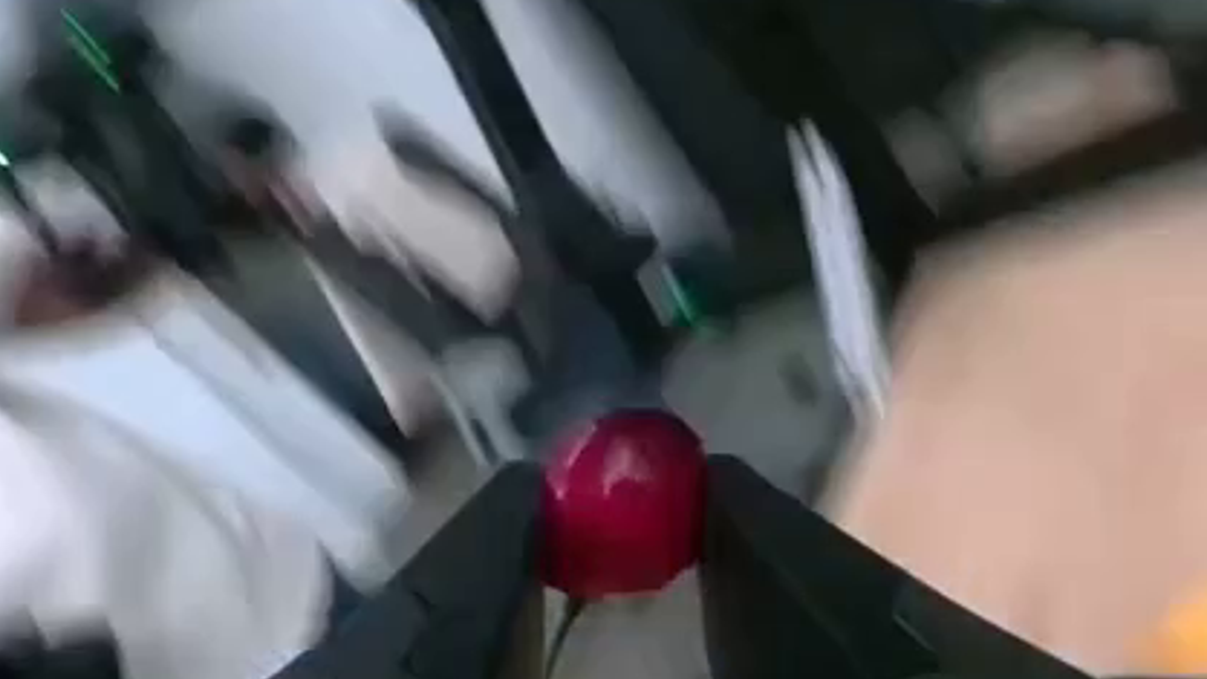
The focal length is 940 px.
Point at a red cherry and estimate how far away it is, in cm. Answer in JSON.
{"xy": [622, 515], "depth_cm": 9.3}
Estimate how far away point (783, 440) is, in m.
0.618
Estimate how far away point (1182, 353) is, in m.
0.392
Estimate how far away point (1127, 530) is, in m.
0.348
